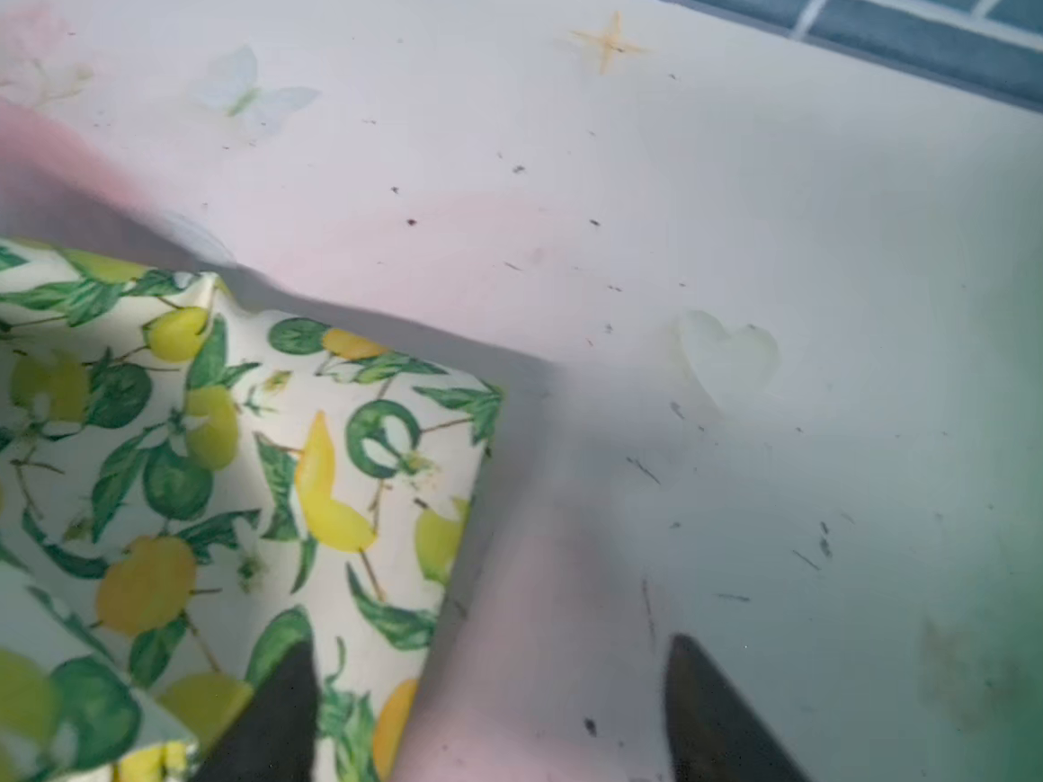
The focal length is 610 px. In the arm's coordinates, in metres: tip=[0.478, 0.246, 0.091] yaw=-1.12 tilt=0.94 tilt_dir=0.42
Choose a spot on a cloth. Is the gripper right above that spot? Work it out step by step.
Cloth: at (72, 458)
Going straight down, the gripper lands at: (459, 660)
Offset right in the picture ≈ -0.112 m
Offset up in the picture ≈ 0.047 m
Picture right, in the arm's axes = (cos(yaw), sin(yaw)) = (cos(-1.12), sin(-1.12)) = (0.436, -0.900)
Picture up, in the arm's axes = (-sin(yaw), cos(yaw)) = (0.900, 0.436)
Move = offset right × picture right + offset up × picture up = -0.112 × (0.436, -0.900) + 0.047 × (0.900, 0.436) = (-0.007, 0.121) m
New position = tip + move = (0.478, 0.246) + (-0.007, 0.121) = (0.471, 0.367) m
Distance to move = √((-0.007)² + 0.121²) = 0.121 m
Lined up (within 0.02 m)? 0.121 ≥ 0.02, so no
